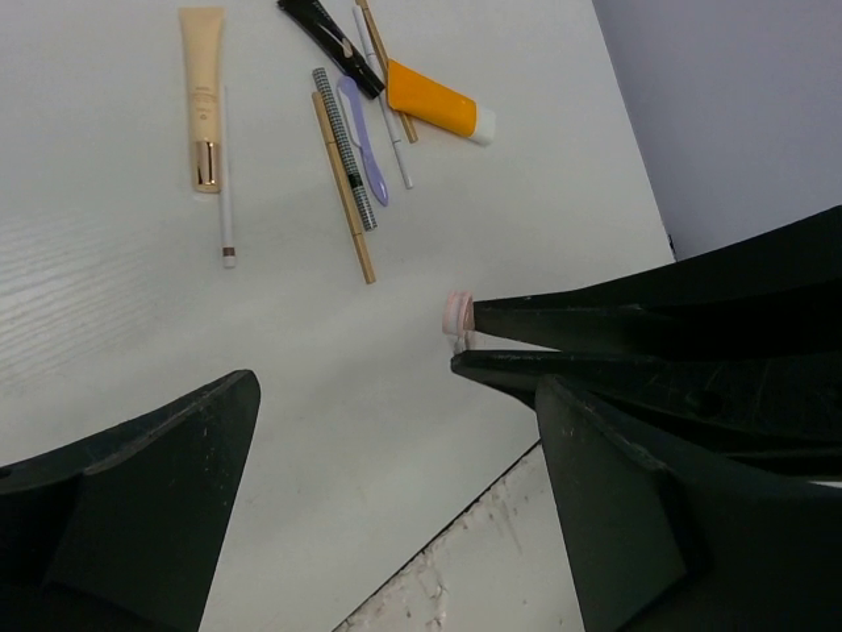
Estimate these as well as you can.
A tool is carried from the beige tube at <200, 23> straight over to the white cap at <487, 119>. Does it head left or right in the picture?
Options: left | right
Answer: right
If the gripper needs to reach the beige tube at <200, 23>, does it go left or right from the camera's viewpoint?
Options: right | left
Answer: left
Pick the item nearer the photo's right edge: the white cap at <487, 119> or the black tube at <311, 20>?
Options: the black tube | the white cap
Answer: the white cap
